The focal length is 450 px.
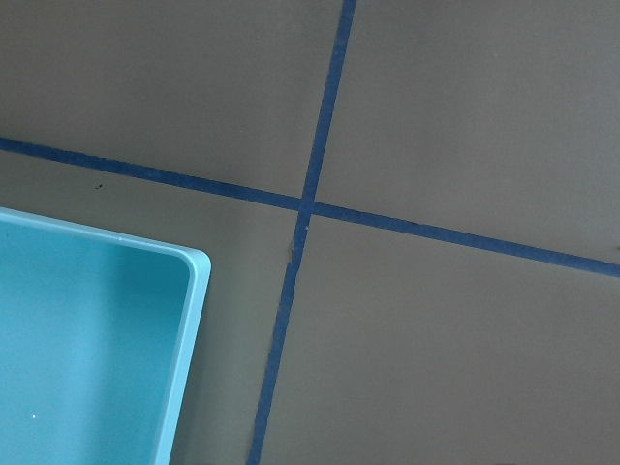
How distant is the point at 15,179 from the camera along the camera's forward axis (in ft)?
1.135

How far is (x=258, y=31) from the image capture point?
0.352 m

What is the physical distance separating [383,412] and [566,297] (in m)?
0.177

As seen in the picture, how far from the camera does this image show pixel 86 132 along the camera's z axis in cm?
34.8

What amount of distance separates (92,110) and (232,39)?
4.83 inches

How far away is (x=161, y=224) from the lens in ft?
1.155

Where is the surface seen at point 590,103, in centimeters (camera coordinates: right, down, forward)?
(22.8, -10.5, 36.5)

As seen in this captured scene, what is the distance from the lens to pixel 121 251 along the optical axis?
0.347 meters

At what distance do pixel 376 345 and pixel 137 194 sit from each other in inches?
8.84

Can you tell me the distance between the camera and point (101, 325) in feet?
1.141

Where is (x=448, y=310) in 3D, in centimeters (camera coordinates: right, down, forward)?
(11.1, 6.4, 36.3)

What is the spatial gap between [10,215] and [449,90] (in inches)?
12.48

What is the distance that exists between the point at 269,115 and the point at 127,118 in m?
0.111

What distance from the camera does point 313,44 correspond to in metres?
0.354

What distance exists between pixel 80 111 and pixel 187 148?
8.6 centimetres

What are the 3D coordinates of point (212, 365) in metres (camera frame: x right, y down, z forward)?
(-0.078, 0.107, 0.356)

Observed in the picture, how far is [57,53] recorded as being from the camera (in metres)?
0.346

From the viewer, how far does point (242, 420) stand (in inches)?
14.09
